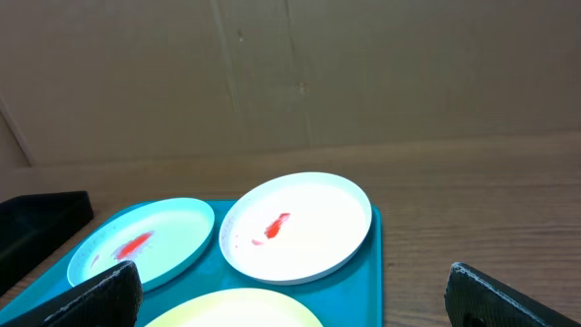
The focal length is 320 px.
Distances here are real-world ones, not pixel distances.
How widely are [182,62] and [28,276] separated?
1.476ft

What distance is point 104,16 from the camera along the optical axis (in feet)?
2.176

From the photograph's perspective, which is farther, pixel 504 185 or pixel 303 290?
pixel 504 185

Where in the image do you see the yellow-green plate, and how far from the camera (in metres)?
(235, 316), 0.299 metres

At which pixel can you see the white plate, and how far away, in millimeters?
[299, 228], 400 millimeters

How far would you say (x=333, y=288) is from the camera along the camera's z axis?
0.318 metres

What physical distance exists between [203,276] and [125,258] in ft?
0.429

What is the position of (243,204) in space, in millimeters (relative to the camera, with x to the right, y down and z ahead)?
(-64, 56, 442)

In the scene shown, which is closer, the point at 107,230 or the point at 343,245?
the point at 343,245

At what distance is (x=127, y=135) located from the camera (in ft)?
2.579

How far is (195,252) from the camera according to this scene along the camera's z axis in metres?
0.386

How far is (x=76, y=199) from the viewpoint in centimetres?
55.2

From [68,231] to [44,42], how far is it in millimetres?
499

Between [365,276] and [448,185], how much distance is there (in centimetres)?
20.9

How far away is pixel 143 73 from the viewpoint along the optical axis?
27.47 inches

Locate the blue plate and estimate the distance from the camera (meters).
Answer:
(147, 244), 0.442 meters

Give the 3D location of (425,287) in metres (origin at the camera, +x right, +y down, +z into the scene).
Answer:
(0.129, 0.118, 0.302)

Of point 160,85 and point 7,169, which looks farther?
point 7,169

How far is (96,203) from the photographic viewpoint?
0.608m

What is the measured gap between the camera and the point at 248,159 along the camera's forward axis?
2.189 ft
